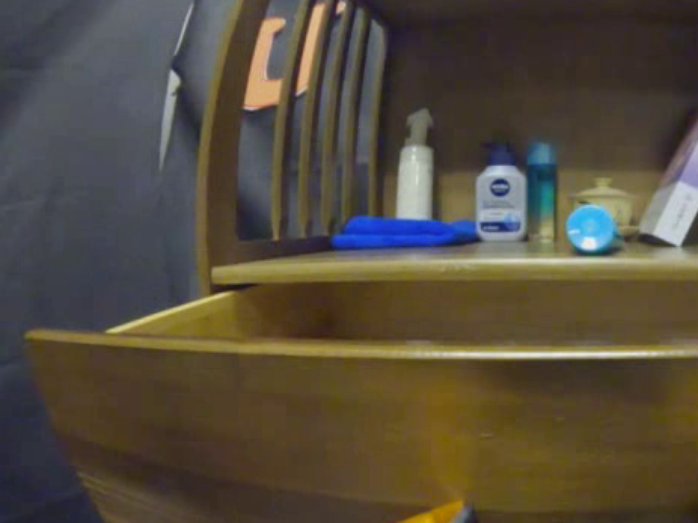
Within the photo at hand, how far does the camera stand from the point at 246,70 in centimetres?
38.0

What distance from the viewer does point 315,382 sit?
14.6 centimetres

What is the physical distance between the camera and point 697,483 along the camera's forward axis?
0.101m

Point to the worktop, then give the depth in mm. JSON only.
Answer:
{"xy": [578, 263], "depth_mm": 250}

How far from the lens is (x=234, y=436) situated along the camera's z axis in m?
0.167

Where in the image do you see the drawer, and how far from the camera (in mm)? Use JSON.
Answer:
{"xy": [569, 431], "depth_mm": 116}

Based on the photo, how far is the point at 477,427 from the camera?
12.7 cm

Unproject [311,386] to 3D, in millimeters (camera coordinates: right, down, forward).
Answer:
(-14, 42, 147)

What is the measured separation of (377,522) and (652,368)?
11.1cm

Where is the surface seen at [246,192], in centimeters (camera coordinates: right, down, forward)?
(-24.5, -17.4, 106.8)

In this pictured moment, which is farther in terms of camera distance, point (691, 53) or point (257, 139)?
point (257, 139)

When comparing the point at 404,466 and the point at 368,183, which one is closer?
the point at 404,466

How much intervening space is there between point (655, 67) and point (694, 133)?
0.573 feet

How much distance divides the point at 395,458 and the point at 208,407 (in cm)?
7.5

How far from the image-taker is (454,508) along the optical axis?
5.13 inches

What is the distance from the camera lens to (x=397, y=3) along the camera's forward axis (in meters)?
0.563

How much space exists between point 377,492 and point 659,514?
0.092 m

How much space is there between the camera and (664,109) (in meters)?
0.498

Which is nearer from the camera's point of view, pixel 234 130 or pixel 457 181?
pixel 234 130
